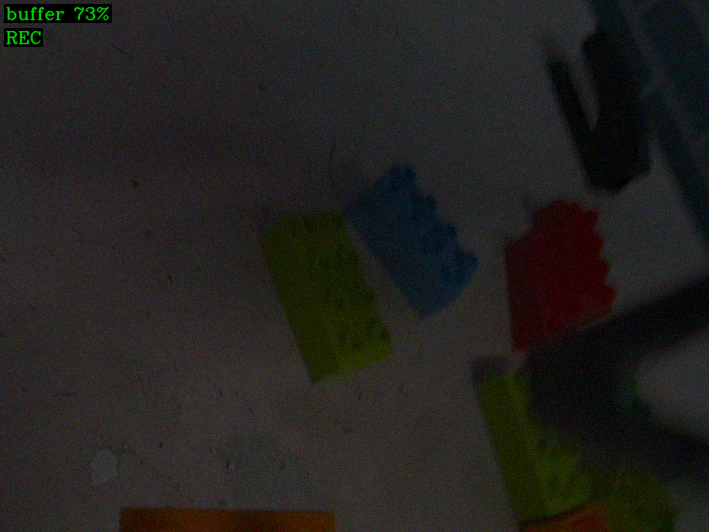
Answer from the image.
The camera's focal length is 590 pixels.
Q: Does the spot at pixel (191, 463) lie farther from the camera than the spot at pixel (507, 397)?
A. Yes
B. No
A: B
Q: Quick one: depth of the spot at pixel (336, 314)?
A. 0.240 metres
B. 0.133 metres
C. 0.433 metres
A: A
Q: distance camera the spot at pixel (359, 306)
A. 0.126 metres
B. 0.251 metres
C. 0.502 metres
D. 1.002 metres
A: B
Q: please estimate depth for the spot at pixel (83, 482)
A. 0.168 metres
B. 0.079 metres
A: A
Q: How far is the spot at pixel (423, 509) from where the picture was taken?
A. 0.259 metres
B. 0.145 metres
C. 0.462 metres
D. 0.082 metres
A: A
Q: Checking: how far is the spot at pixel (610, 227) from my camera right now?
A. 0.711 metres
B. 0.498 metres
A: B
